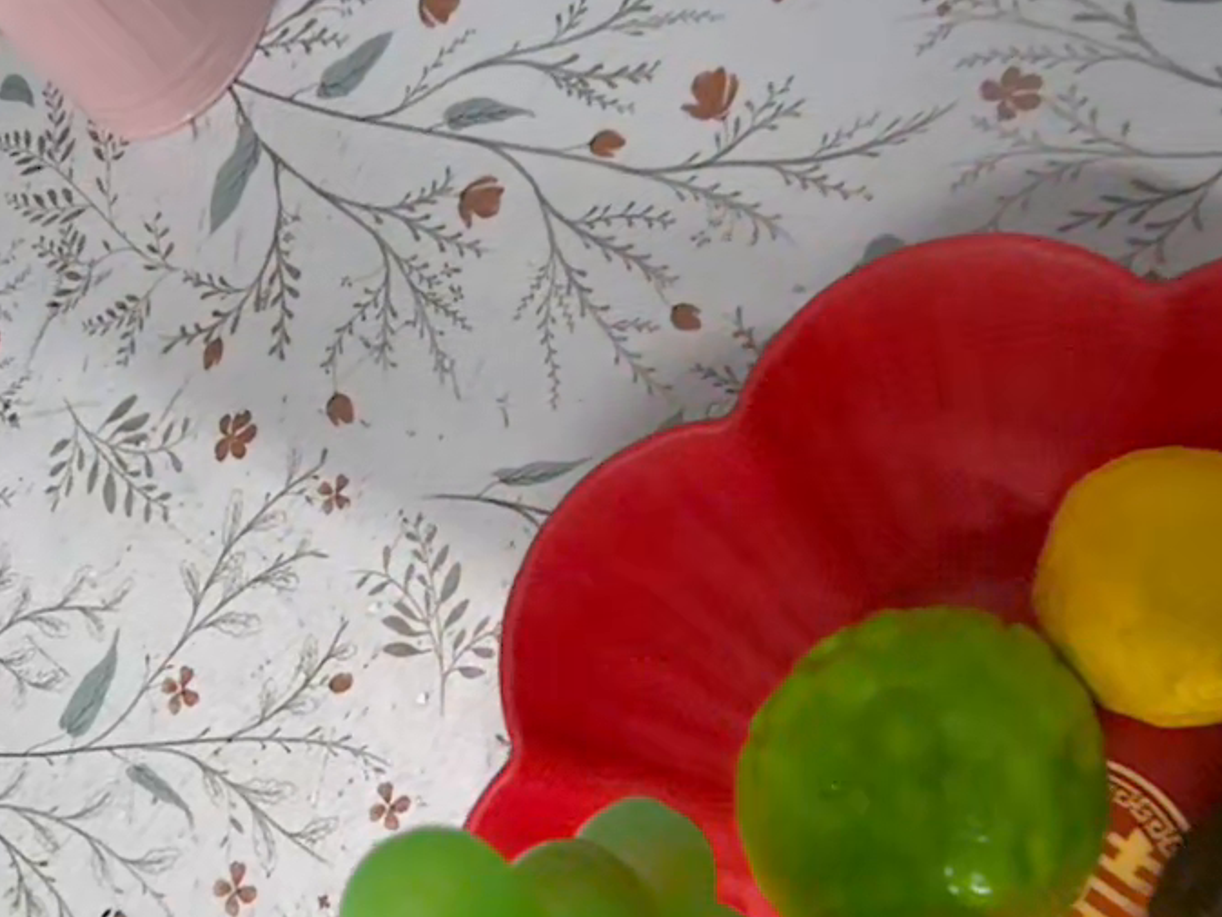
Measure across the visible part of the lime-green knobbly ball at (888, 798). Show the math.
True size ≈ 6.8 cm
Endpoints: (738, 798), (1106, 798)
Apparent size = 1106 − 738 = 368 px
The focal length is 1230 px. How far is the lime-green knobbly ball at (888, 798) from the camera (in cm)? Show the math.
Depth = focal length × true size / apparent size = 1230 × 6.8 / 368 = 22.7 cm
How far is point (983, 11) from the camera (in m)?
0.326
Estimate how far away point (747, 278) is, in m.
0.337
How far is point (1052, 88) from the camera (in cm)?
31.4
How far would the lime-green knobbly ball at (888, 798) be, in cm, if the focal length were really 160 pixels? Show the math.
Depth = focal length × true size / apparent size = 160 × 6.8 / 368 = 3.0 cm
